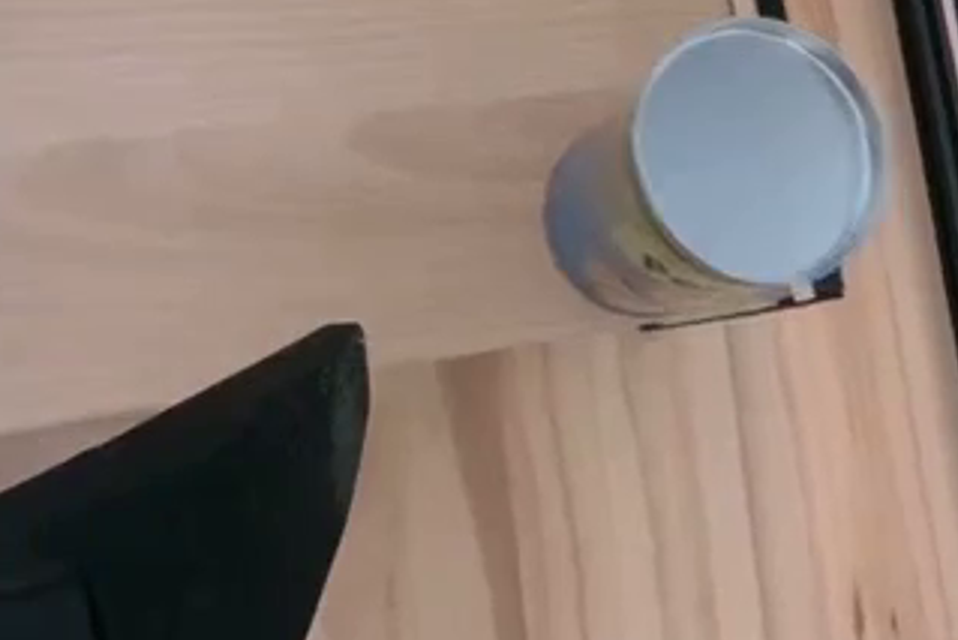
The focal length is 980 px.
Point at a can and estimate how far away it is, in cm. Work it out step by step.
Pixel: (713, 199)
Edges: (638, 98), (815, 282)
Size in the image = √((815 − 638)² + (282 − 98)²) = 255 px
Physical size ≈ 6.2 cm
Distance from the camera = focal length × physical size / size in the image = 980 × 6.2 / 255 = 23.8 cm
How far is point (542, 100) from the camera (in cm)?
33.2
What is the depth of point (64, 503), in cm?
6.5
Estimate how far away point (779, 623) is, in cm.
46.6
